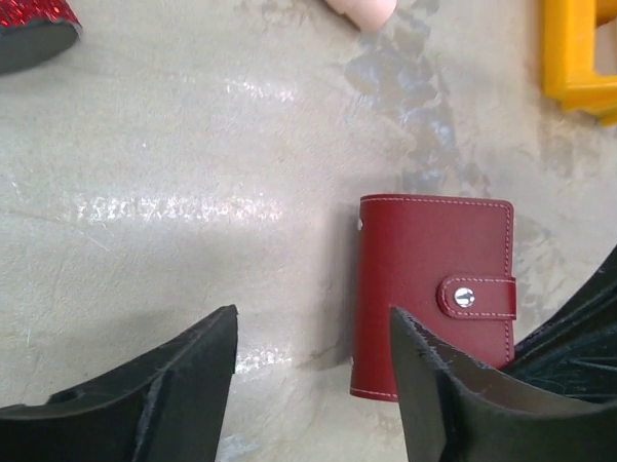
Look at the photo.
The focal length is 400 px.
Is the holder at x=435, y=293 on the gripper's right or left side?
Answer: right
What distance is the holder at x=435, y=293 from the camera at (cm)?
Answer: 19.5 cm
